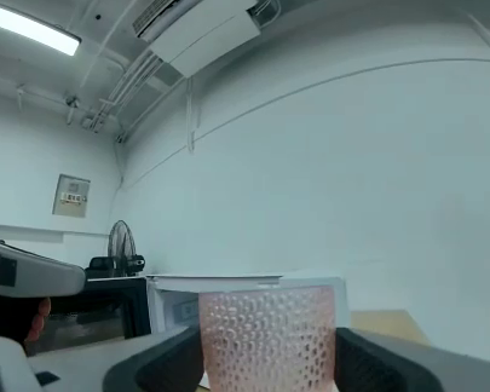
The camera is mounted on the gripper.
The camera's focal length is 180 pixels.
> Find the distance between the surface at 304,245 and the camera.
88.9 cm.
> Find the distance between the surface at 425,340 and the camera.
26.1 cm.
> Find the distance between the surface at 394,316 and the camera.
48.1 cm.
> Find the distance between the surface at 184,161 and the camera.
173.1 cm.
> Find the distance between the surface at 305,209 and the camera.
94.1 cm.
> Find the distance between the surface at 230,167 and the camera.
135.1 cm.
